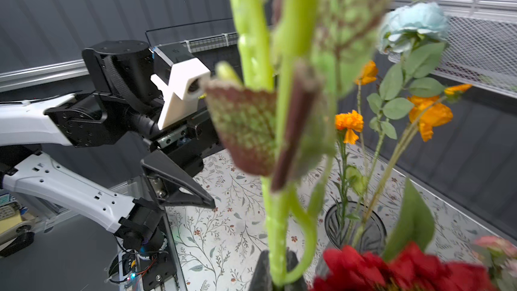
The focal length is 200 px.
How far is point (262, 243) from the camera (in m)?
0.55
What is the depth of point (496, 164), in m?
0.53
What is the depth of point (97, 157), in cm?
64.9
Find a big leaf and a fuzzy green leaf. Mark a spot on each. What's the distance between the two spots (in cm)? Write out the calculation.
Big leaf: pixel (422, 61), depth ≈ 29.6 cm
Fuzzy green leaf: pixel (390, 87), depth ≈ 33.1 cm
Gap in the image plane ≈ 3.8 cm
Depth gap = 33.1 - 29.6 = 3.5 cm
Total distance = √(gap in the image plane² + depth gap²) = √(3.8² + 3.5²) = 5.2 cm
